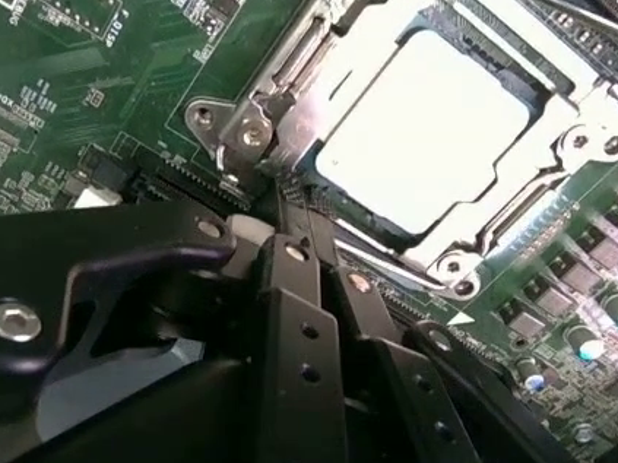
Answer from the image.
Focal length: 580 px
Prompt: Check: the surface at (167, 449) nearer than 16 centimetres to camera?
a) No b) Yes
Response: b)

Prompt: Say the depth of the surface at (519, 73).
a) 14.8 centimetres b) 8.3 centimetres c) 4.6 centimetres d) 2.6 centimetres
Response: a)

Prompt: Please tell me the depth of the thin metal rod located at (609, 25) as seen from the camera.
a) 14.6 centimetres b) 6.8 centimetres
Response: a)

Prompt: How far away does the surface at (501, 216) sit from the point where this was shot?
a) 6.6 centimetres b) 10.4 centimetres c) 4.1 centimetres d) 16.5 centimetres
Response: d)

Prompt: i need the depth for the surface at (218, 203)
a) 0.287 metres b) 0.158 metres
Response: b)

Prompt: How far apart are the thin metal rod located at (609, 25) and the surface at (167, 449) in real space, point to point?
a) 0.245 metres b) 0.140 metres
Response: b)

